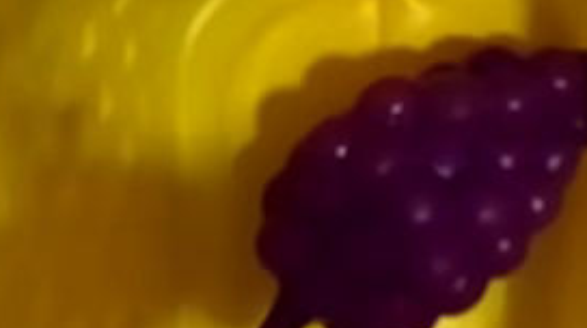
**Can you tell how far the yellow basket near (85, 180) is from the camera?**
21 centimeters.

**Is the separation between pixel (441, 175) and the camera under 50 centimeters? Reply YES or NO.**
YES.

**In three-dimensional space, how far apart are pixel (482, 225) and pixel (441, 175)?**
2 centimeters.

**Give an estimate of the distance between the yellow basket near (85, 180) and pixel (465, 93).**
11 centimeters.

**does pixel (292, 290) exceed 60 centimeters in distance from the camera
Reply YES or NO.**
NO.

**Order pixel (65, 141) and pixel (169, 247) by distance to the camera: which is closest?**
Pixel (65, 141).

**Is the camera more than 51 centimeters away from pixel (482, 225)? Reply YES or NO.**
NO.

